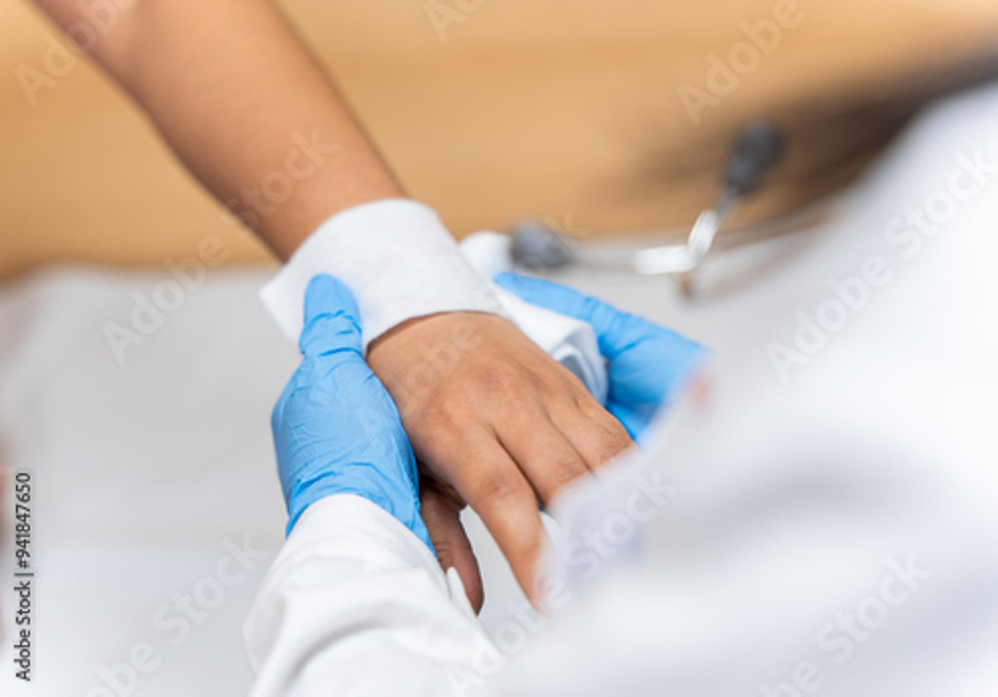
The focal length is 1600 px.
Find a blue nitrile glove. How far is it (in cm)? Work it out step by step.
Pixel: (342, 418)
Edge pixels: (310, 282), (432, 548)
Span in the image = sqrt((432 - 310)^2 + (548 - 282)^2) = 293 px
Actual span ≈ 13.0 cm
Depth = focal length * actual span / span in the image = 1600 * 13.0 / 293 = 71.0 cm
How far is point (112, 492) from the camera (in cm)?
102.2
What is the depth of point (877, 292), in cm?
47.2
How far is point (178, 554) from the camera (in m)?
0.970
